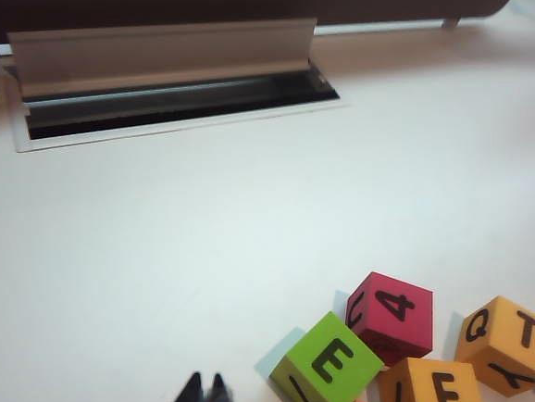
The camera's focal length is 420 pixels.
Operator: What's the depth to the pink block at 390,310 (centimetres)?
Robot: 31.9 cm
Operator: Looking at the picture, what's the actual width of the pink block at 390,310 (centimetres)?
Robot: 6.6 cm
